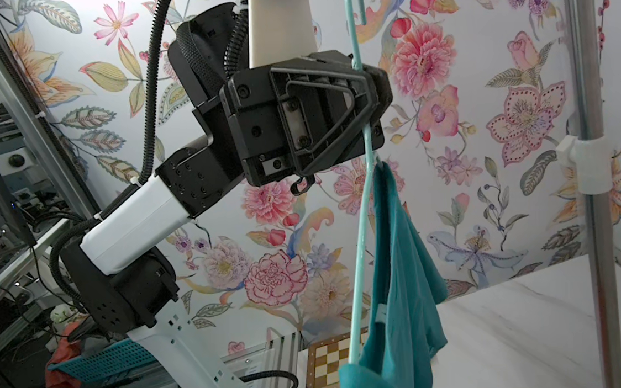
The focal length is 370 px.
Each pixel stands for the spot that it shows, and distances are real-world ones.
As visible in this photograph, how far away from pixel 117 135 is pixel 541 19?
0.863 metres

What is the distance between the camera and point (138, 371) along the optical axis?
1071 millimetres

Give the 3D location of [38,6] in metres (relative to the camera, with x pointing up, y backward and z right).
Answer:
(0.310, -0.726, -0.481)

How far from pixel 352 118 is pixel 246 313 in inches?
32.34

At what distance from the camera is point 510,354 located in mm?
628

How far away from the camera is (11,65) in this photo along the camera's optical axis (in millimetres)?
751

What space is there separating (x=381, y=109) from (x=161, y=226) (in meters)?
0.288

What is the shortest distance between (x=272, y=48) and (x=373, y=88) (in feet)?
0.293

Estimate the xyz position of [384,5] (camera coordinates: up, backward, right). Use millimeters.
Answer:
(326, -695, 141)

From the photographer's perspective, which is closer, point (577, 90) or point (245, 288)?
point (577, 90)

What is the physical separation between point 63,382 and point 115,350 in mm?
204

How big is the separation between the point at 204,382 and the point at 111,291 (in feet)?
0.628

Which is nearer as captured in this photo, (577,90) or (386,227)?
(386,227)

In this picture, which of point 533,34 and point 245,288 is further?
point 245,288

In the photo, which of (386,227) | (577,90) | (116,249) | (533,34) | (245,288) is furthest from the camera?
(245,288)

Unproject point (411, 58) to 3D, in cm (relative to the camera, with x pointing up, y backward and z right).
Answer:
(24.7, -72.2, 20.2)

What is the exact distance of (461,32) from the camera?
2.299 feet

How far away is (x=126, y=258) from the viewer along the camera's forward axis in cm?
43.5

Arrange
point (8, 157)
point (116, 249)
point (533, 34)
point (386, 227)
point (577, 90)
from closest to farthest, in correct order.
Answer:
point (386, 227) < point (577, 90) < point (116, 249) < point (533, 34) < point (8, 157)

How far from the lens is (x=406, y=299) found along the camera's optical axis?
7.76 inches

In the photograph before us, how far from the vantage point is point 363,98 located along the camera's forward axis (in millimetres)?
184

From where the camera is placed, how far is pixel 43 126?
30.68 inches

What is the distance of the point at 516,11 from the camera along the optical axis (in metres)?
0.684
